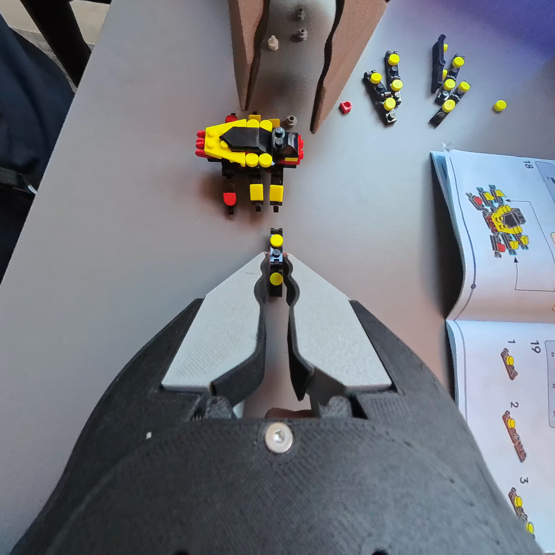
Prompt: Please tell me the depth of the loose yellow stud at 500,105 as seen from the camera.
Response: 18.4 cm

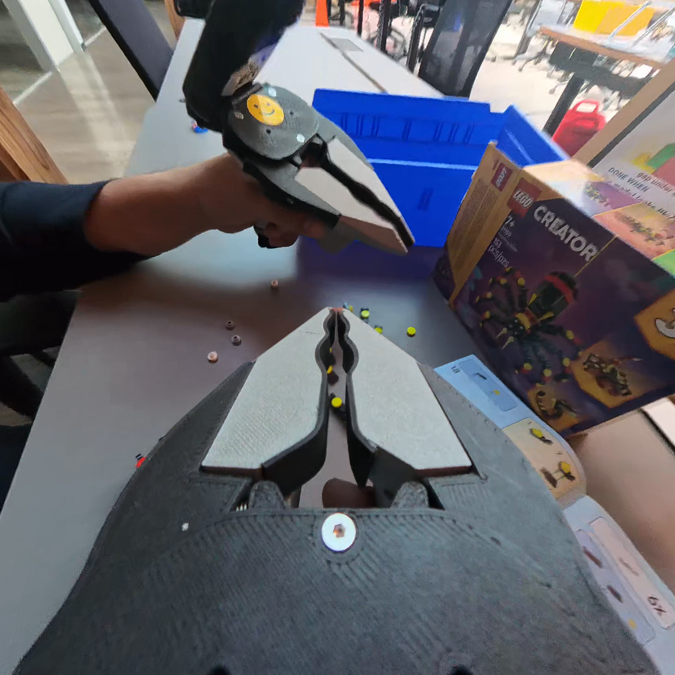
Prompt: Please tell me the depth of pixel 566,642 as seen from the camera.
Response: 3.9 cm

